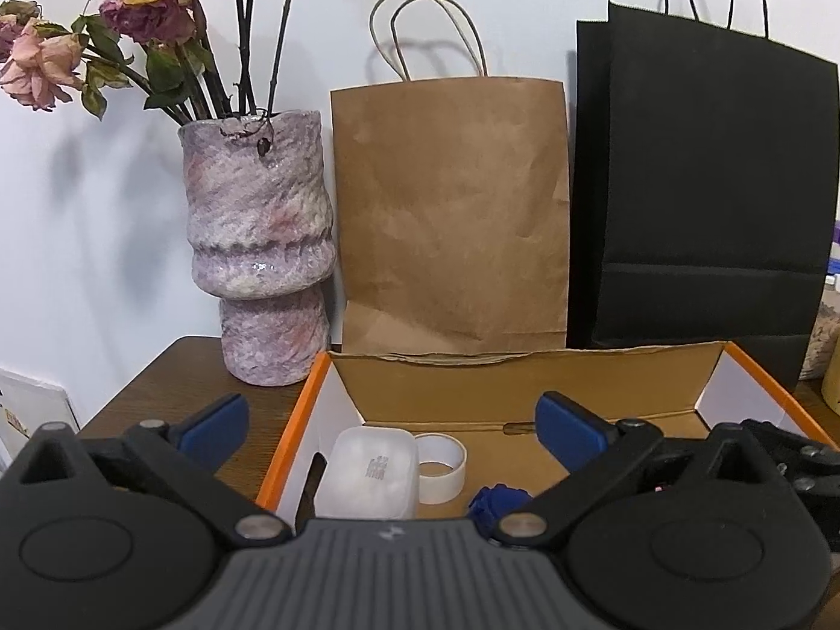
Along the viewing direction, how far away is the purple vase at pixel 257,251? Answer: 34 cm
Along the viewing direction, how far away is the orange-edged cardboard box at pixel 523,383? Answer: 32 cm
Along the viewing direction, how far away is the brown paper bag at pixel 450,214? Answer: 37 cm
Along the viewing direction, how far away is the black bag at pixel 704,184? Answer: 28 cm
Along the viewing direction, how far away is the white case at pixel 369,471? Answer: 19 cm
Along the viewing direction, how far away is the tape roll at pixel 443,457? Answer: 28 cm
